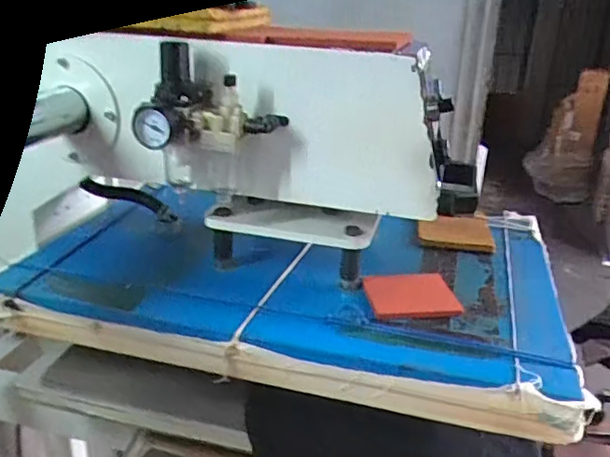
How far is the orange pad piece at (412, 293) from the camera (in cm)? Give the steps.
Endpoints: (367, 298), (455, 295)
True size ≈ 9.3 cm
Size in pixels = √((455 − 367)² + (298 − 295)²) = 88 px
Focal length ≈ 570 px
Distance from the camera = focal length × true size ÷ size in pixels = 570 × 9.3 ÷ 88 = 60.2 cm
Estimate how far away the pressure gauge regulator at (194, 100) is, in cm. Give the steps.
Endpoints: (132, 120), (289, 120)
True size ≈ 14.8 cm
Size in pixels = 289 − 132 = 157 px
Distance from the camera = focal length × true size ÷ size in pixels = 570 × 14.8 ÷ 157 = 53.7 cm
